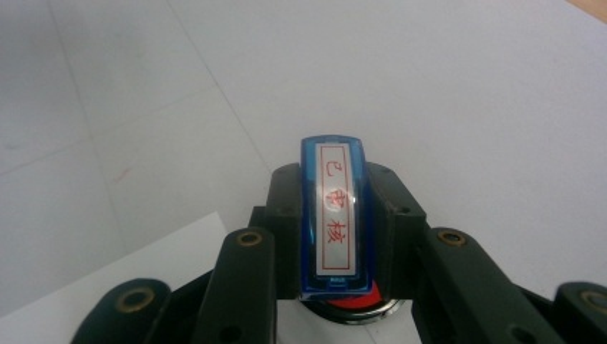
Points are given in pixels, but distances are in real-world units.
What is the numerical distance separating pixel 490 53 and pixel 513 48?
21 millimetres

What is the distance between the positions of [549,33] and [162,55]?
312mm

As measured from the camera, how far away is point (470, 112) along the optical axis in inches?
8.42

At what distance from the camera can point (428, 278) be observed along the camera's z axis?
6.8 centimetres

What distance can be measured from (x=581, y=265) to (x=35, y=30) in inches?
16.49

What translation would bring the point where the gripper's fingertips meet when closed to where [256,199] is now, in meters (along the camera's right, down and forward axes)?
(-0.036, 0.010, 0.073)

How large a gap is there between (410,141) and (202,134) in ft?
0.451

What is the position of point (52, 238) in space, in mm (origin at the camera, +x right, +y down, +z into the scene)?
(-143, 38, 176)

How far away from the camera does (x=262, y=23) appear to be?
0.260 m

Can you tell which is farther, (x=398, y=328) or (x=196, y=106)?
(x=196, y=106)

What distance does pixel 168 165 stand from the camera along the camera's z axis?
7.77 inches

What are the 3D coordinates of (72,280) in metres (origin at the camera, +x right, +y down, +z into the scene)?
(-0.123, 0.058, 0.165)

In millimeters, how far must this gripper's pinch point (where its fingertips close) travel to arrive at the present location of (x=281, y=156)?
91

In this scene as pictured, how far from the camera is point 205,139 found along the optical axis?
0.677 feet

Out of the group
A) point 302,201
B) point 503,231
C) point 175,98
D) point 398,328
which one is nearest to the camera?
point 302,201

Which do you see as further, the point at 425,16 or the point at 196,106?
the point at 425,16

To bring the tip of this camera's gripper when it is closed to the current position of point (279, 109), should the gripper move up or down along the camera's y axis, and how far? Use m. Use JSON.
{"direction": "up", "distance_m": 0.050}

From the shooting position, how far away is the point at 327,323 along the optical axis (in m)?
0.153

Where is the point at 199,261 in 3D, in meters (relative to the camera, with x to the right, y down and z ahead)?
(-0.056, 0.049, 0.168)

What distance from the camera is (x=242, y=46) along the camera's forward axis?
0.247 m

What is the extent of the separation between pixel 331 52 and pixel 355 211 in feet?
0.617

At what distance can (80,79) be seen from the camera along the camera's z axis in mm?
234

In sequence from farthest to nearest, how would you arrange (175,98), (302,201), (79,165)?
1. (175,98)
2. (79,165)
3. (302,201)

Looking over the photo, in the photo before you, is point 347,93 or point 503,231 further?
point 347,93

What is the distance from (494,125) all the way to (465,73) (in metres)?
0.048

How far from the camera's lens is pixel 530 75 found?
0.230m

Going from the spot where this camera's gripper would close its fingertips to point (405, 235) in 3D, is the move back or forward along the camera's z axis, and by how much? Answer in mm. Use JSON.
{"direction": "back", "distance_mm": 39}
